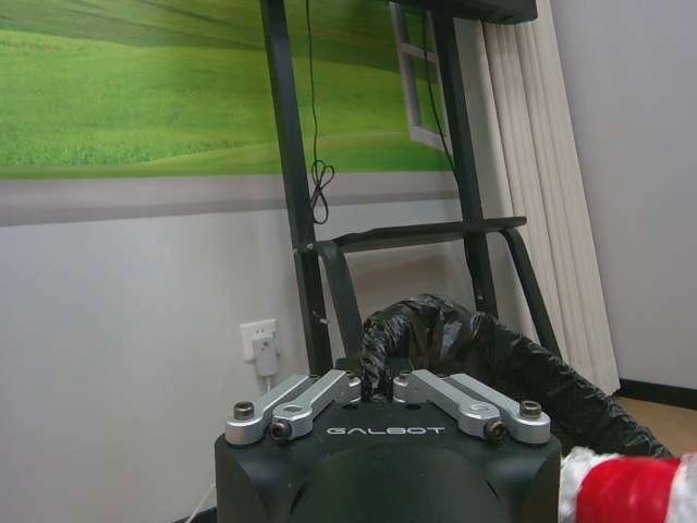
Seen from the camera, of pixel (80, 446) and pixel (402, 159) the further one is pixel (402, 159).
Pixel (59, 413) appears at a camera distance of 78.9 cm.
The Euclidean distance from pixel (402, 159) to pixel (132, 470) measures 98.5 cm.
Comparing pixel (132, 470) with pixel (476, 343), the object at greater depth is pixel (132, 470).
The distance of pixel (61, 391) from pixel (80, 446) is about 10.9 cm.
The distance between the lens and pixel (598, 288) is 133.7 cm.
The depth at pixel (61, 391) is 79.3 cm.
